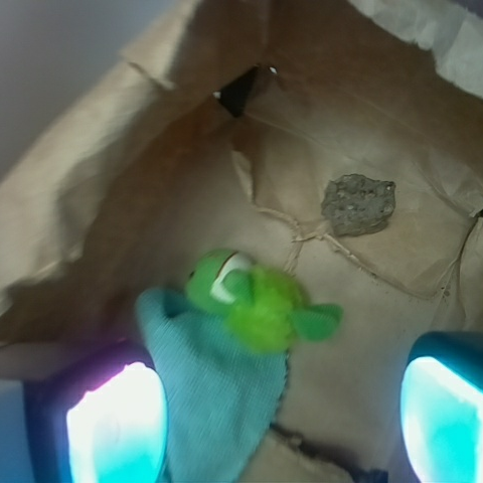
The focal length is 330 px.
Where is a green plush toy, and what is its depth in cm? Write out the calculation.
Pixel: (262, 302)
Edge pixels: (196, 267), (316, 340)
Apparent size = √((316 - 196)² + (340 - 267)²) = 140 px
Real size ≈ 7.2 cm
Distance = focal length · real size / apparent size = 330 · 7.2 / 140 = 17.0 cm
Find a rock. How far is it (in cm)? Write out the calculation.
Pixel: (358, 205)
Edge pixels: (321, 205), (394, 205)
Apparent size = 394 - 321 = 73 px
Real size ≈ 4.0 cm
Distance = focal length · real size / apparent size = 330 · 4.0 / 73 = 18.1 cm
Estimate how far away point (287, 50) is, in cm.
16.1
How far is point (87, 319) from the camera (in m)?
0.177
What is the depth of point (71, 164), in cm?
9.0
